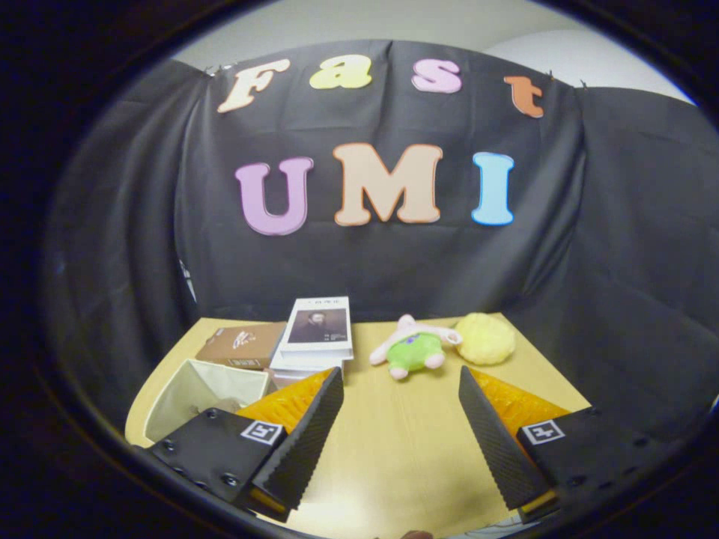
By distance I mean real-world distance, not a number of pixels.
* **Distance (the spot at (x=532, y=227), the spot at (x=352, y=390)):** 91.4 cm
* **line length the spot at (x=468, y=279) to the square fiducial marker at pixel (x=261, y=431):** 93.3 cm
* **proximity winner the square fiducial marker at pixel (x=261, y=431) vs the spot at (x=468, y=279):** the square fiducial marker at pixel (x=261, y=431)
* **lens-to-spot at (x=487, y=150) distance:** 74.5 cm
* **distance camera to the spot at (x=532, y=227):** 78.5 cm
* **nearer of the spot at (x=497, y=155) and the spot at (x=352, y=390):** the spot at (x=352, y=390)
